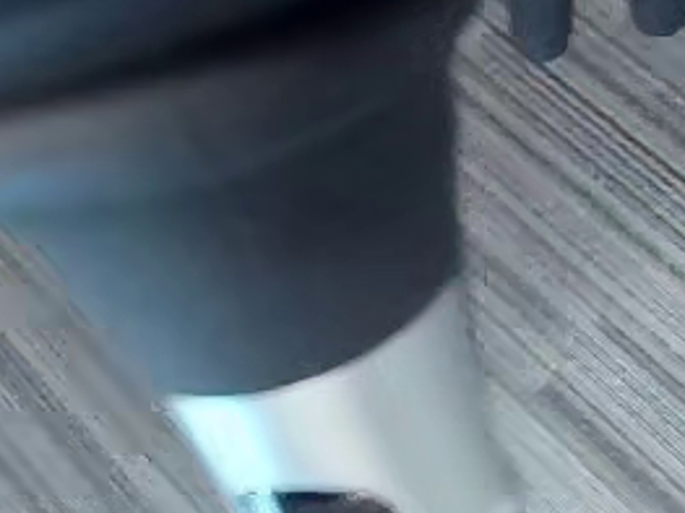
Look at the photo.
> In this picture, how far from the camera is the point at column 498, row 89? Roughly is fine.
608 millimeters.
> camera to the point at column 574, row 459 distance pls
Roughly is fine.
584 millimeters.
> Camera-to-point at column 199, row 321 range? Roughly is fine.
84 millimeters.
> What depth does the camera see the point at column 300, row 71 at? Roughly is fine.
64 millimeters.
